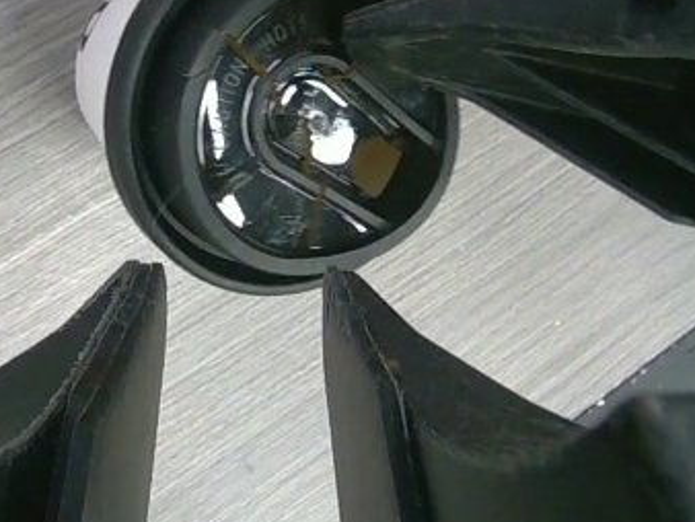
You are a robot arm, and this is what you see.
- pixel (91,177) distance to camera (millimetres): 276
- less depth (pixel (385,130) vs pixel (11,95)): pixel (385,130)
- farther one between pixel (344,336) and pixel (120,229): pixel (120,229)
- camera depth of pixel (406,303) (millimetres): 362
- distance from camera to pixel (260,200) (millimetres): 177
